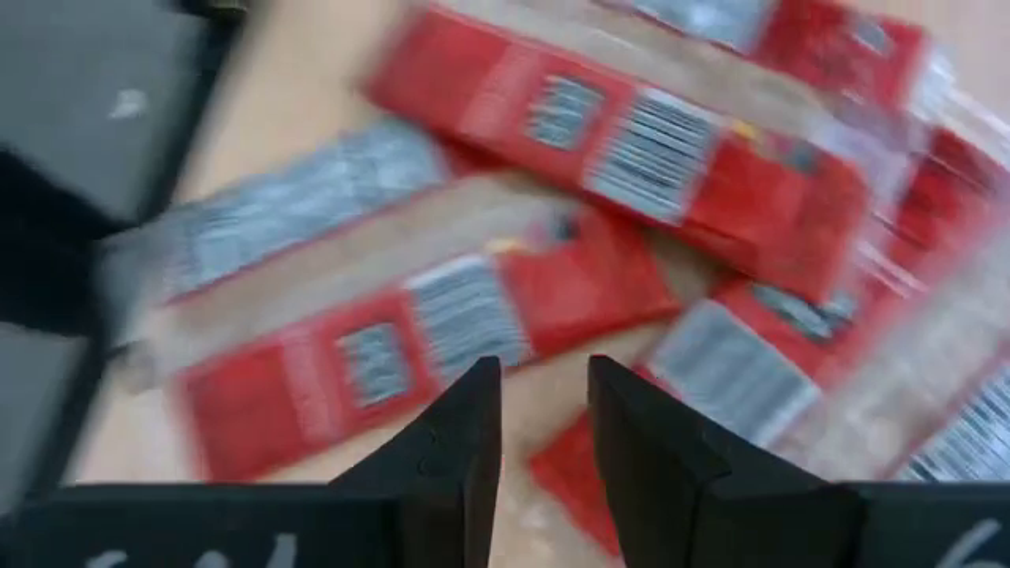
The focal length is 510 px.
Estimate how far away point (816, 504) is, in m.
0.04
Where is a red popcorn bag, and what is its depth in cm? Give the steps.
Pixel: (714, 179)
Endpoints: (402, 34), (851, 241)
Apparent span = sqrt((851 - 402)^2 + (241 - 34)^2) = 494 px
Real span: about 15.7 cm
Depth = focal length * real span / apparent span = 510 * 15.7 / 494 = 16.2 cm
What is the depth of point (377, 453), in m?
0.07
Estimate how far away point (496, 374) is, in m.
0.10
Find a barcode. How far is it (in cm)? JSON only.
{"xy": [723, 369], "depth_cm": 14.4}
